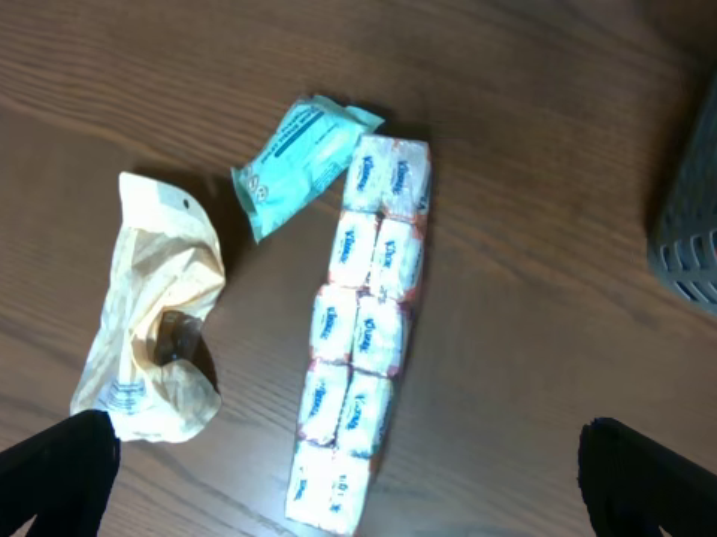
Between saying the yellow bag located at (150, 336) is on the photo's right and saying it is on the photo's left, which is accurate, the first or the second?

The second

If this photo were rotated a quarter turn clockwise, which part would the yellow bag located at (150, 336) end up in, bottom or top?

Top

